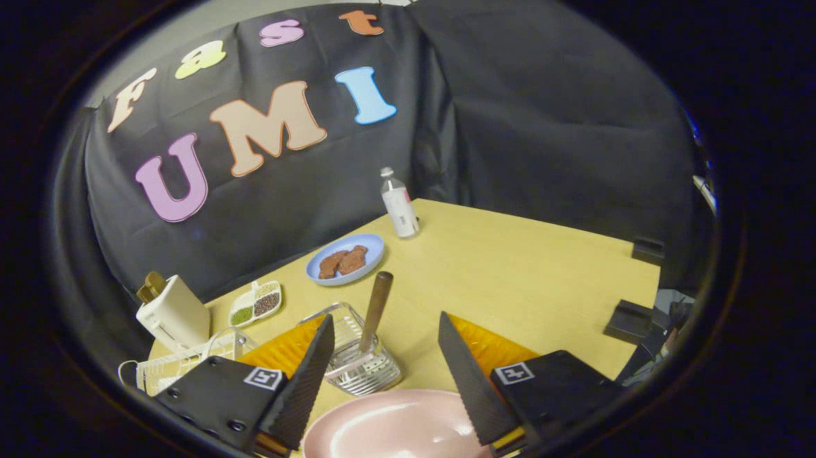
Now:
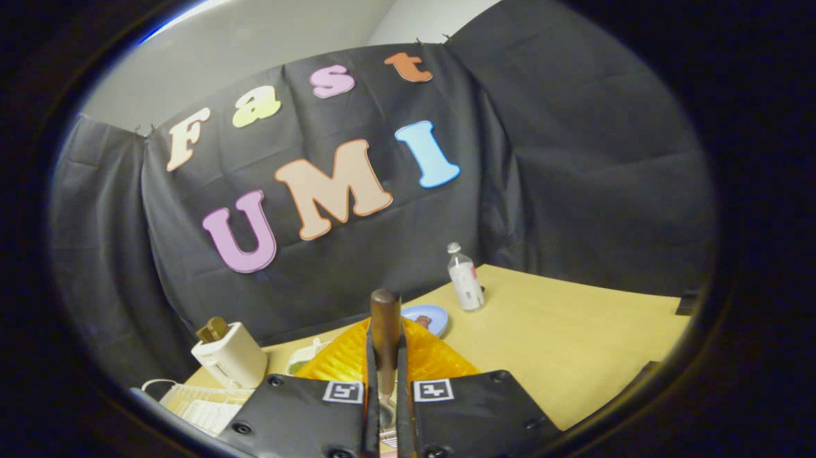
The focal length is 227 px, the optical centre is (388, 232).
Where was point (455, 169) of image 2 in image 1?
[392, 109]
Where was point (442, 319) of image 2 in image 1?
[378, 247]
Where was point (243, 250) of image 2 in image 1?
[175, 197]
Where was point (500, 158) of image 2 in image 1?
[439, 102]
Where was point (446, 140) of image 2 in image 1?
[386, 84]
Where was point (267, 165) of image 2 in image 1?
[203, 109]
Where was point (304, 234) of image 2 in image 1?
[235, 171]
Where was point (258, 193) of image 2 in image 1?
[191, 135]
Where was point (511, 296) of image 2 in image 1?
[446, 225]
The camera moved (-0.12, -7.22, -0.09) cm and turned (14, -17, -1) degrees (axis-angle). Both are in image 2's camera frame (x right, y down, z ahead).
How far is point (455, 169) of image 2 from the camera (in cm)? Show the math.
Match in image 1: (392, 109)
Lens distortion: too large to triangulate
Depth ≈ 89.3 cm
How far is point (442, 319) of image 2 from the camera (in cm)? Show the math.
Match in image 1: (378, 247)
Lens distortion: too large to triangulate
Depth ≈ 52.6 cm
